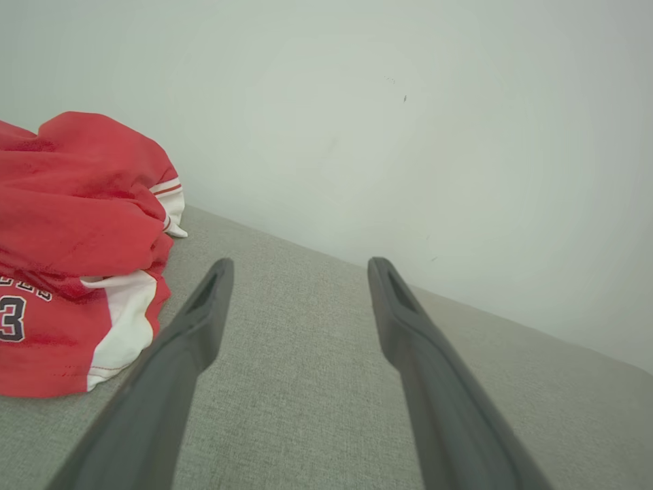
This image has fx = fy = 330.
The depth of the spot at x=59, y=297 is 20.9 cm.
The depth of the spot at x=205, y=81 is 54.9 cm.
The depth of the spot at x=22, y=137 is 23.3 cm.
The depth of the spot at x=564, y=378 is 42.3 cm.
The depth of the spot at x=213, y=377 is 22.9 cm.
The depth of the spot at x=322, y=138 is 59.0 cm.
